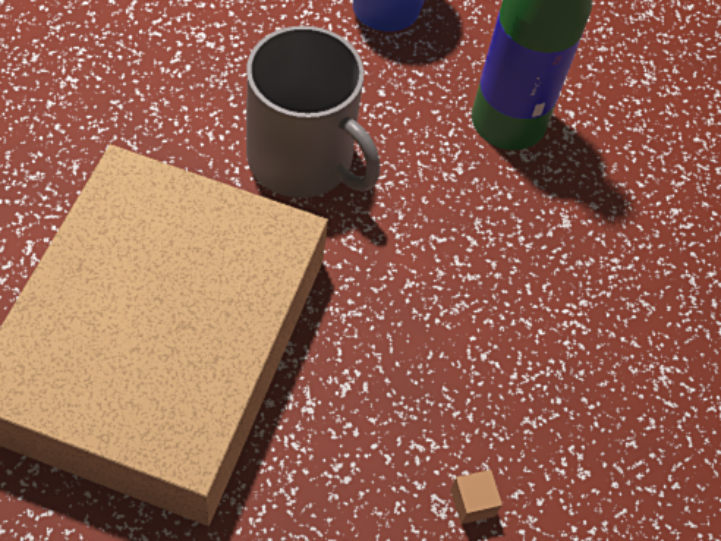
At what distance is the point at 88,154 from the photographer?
32.53 inches

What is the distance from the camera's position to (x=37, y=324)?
693mm

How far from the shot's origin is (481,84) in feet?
2.743

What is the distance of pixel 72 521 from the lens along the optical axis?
0.694 meters

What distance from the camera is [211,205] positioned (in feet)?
2.450

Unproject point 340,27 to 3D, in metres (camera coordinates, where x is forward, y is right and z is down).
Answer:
(0.909, -0.016, -0.199)

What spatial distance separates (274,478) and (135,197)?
0.674 ft

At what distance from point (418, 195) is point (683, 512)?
28.5 centimetres

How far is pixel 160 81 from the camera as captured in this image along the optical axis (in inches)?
34.07

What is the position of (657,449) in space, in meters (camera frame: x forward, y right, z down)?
(0.751, 0.196, 0.118)

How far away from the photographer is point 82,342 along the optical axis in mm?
690

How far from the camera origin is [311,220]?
0.748 metres

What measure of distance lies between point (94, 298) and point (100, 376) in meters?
0.053

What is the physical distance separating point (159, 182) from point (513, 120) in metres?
0.267
